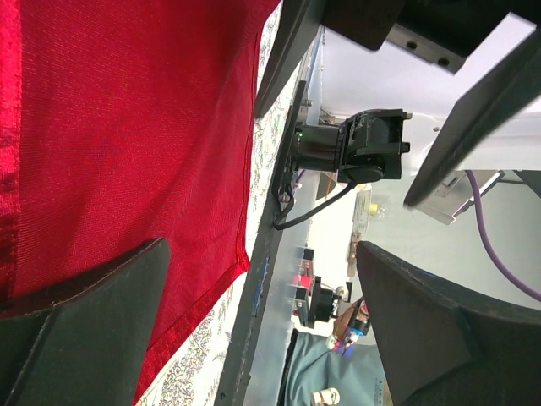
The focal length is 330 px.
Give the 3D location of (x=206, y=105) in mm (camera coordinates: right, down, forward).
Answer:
(-32, -57, 188)

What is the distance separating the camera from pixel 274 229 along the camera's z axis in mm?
436

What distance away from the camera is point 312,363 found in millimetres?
1080

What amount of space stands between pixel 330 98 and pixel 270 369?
585mm

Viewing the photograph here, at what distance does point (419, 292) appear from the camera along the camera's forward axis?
8.8 cm

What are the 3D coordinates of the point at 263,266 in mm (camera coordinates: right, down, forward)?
(-1, 72, 402)

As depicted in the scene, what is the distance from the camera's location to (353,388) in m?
0.979

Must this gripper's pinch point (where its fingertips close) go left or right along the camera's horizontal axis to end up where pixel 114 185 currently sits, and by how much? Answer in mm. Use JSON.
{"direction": "left", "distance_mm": 55}

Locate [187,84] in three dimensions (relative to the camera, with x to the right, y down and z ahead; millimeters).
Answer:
(-38, -61, 165)

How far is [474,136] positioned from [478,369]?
0.366 feet

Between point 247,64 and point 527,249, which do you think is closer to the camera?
point 247,64

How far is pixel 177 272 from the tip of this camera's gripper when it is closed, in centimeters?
6.0

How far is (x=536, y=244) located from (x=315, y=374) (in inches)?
100.42

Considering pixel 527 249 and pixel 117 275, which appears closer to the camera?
pixel 117 275

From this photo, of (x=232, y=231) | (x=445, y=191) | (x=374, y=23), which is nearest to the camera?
(x=374, y=23)

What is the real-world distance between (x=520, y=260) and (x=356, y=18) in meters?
3.174

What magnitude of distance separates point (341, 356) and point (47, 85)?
118.6cm

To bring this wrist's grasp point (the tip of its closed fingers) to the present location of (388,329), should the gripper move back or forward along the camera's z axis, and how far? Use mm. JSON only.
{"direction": "back", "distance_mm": 40}

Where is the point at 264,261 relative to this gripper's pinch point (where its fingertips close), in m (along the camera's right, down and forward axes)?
(0.002, 0.050, 0.256)

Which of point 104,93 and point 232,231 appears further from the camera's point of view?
point 232,231

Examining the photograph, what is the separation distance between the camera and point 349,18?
0.611 ft

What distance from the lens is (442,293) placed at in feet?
0.275

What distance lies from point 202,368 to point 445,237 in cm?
288.7

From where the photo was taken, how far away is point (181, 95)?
0.161 metres

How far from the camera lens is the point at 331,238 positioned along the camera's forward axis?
8.340 ft

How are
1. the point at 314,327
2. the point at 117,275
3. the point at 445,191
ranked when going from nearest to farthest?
the point at 117,275 < the point at 445,191 < the point at 314,327

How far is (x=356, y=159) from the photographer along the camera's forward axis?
0.411 metres
